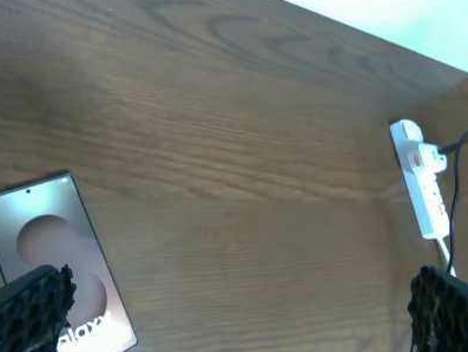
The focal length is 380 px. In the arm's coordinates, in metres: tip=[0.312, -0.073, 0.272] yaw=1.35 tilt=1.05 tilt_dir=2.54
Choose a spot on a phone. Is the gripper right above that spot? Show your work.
Phone: at (33, 215)
Going straight down, the gripper lands at: (50, 330)
Gap right in the image ≈ -0.033 m
Gap up in the image ≈ 0.087 m
Image right, in the arm's axes = (cos(yaw), sin(yaw)) = (cos(1.35), sin(1.35)) = (0.219, 0.976)
Image up, in the arm's axes = (-sin(yaw), cos(yaw)) = (-0.976, 0.219)
Move = gap right · image right + gap up · image up = -0.033 · (0.219, 0.976) + 0.087 · (-0.976, 0.219) = (-0.092, -0.013) m
Goal = tip + move = (0.312, -0.073) + (-0.092, -0.013) = (0.220, -0.086) m
Distance to move = √((-0.092)² + (-0.013)²) = 0.093 m
Lined up (within 0.02 m)? 0.093 ≥ 0.02, so no
